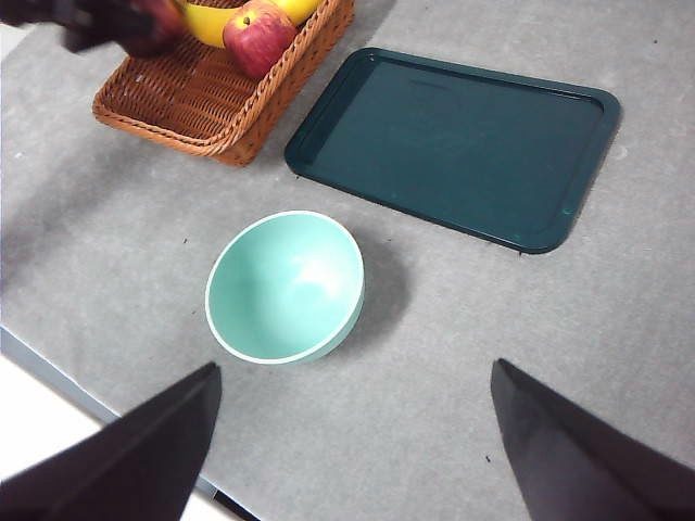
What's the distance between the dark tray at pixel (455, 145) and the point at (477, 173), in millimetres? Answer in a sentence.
The dark tray at pixel (455, 145) and the point at (477, 173) sit about 36 millimeters from each other.

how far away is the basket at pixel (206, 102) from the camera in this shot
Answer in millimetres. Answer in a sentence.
The distance from the camera to the basket at pixel (206, 102) is 535 millimeters.

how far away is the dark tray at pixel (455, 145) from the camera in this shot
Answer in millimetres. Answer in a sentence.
By my estimate, the dark tray at pixel (455, 145) is 431 millimeters from the camera.

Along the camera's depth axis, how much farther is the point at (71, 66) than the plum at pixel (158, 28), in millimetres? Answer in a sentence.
The distance from the camera to the point at (71, 66) minus the distance to the plum at pixel (158, 28) comes out to 178 millimeters.

